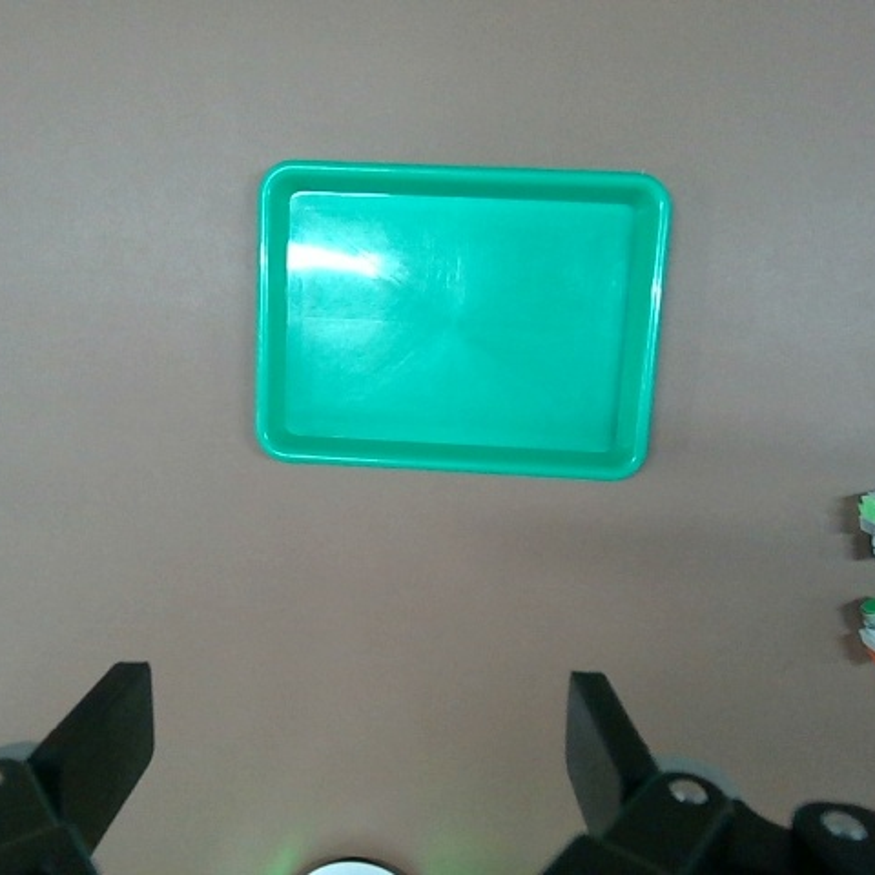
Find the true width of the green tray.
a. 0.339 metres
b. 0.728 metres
a.
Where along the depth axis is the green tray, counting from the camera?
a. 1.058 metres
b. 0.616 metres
b.
